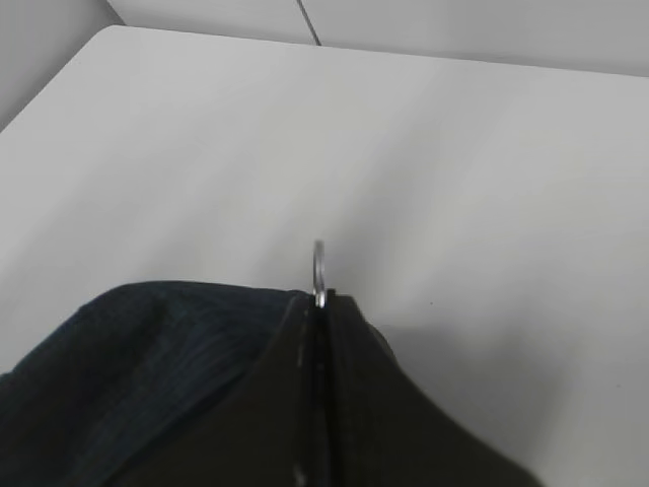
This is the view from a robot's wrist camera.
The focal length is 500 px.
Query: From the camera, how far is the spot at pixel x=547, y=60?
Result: Estimated at 0.343 m.
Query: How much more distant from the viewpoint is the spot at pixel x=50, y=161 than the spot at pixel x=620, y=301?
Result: Estimated 0.303 m.
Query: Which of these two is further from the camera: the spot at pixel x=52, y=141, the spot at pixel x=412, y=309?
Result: the spot at pixel x=52, y=141
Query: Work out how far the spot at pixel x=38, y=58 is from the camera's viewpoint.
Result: I'd estimate 0.654 m.
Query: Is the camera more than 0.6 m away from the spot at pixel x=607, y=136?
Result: Nope
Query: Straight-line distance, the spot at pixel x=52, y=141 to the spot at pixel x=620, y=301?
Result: Somewhere around 0.583 m.
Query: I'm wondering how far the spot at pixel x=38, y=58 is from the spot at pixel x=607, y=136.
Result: That's roughly 0.669 m.
